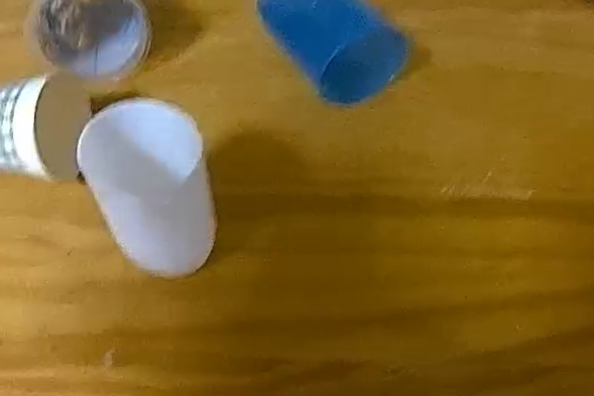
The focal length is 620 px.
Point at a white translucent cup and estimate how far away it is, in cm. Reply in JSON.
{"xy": [141, 151], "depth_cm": 32.3}
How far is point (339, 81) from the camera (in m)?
0.408
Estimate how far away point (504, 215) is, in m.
0.366
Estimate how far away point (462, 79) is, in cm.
43.2
